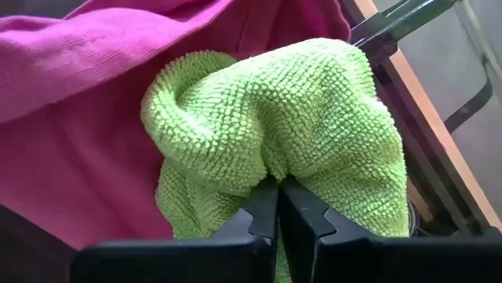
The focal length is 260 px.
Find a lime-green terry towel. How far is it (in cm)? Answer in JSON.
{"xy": [279, 112], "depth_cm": 9.1}
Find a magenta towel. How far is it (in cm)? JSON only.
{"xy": [82, 61], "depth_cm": 8.3}
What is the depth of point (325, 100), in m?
0.094
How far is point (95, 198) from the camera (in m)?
0.115
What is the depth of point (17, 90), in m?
0.082
